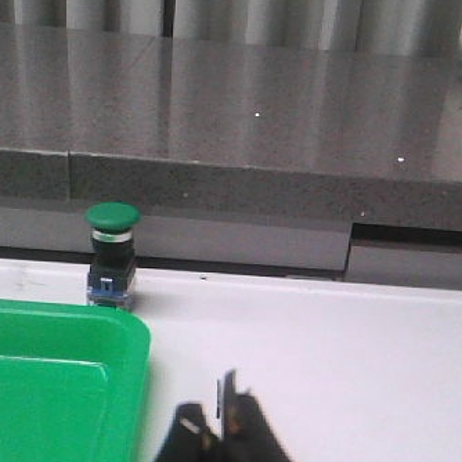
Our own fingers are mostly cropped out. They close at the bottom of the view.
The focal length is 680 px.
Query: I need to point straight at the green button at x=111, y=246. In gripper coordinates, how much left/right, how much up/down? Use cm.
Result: left 7.0, then down 7.9
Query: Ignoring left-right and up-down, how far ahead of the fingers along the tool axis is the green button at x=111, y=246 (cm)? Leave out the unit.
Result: 34.0
